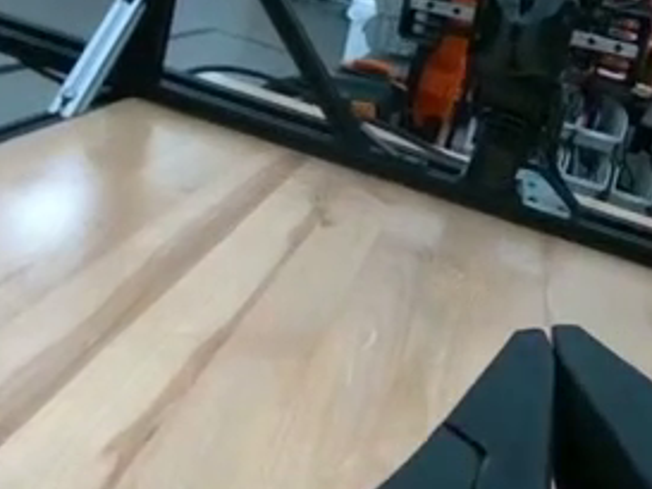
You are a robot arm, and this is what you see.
From the lens, the spot at <643, 29> is about 52.7 centimetres away.
The estimated depth of the spot at <251, 428> from the camera is 37.1 centimetres.
The distance from the camera to the spot at <201, 189> comes out to 61.6 centimetres.
Seen from the camera, the spot at <326, 230> lies at a depth of 60.4 centimetres.
Along the camera's viewing axis, the spot at <44, 237> is 48.9 centimetres out.
